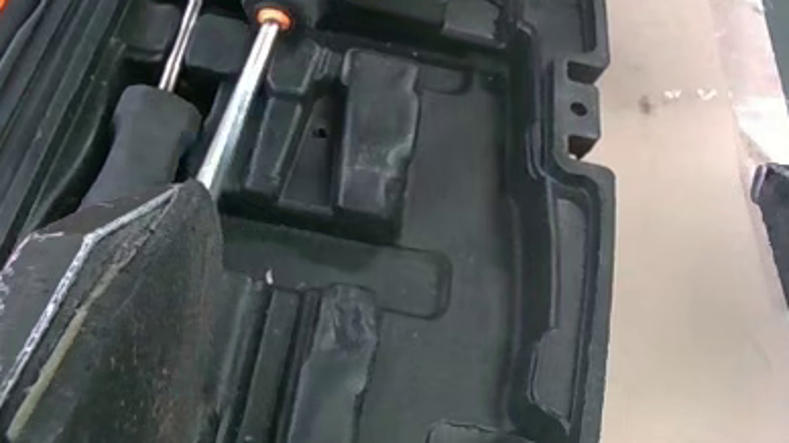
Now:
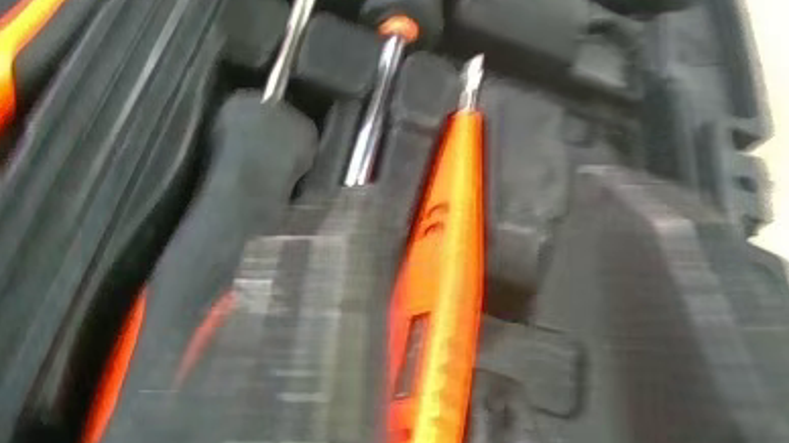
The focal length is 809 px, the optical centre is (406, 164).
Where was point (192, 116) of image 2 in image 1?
[98, 108]
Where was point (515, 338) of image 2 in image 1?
[387, 258]
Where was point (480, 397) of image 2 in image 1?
[333, 303]
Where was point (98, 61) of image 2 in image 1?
[16, 76]
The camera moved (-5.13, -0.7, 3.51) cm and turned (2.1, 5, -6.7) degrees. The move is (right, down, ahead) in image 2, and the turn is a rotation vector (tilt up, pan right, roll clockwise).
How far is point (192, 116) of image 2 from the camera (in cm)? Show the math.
Match in image 1: (98, 108)
Lens distortion: small
With the camera's turn undone = (98, 108) rotated by (-2.1, -5, 6.7) degrees = (23, 95)
Parallax in x = 23 − 192 = -169 px
Pixels from centre = 23 − 406 = -383 px
Depth = (focal length × move right − pixels from centre × move ahead) ÷ parallax = (809 × (-5.13) − (-383) × 3.51) ÷ (-169) = (-4150.17 − (-1344.33)) ÷ (-169) = -2805.84 ÷ (-169) = 16.6 cm
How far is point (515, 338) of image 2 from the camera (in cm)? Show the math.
Match in image 1: (387, 258)
Lens distortion: small
With the camera's turn undone = (387, 258) rotated by (-2.1, -5, 6.7) degrees = (303, 282)
Parallax in x = 303 − 515 = -212 px
Pixels from centre = 303 − 406 = -103 px
Depth = (focal length × move right − pixels from centre × move ahead) ÷ parallax = (809 × (-5.13) − (-103) × 3.51) ÷ (-212) = (-4150.17 − (-361.53)) ÷ (-212) = -3788.64 ÷ (-212) = 17.9 cm
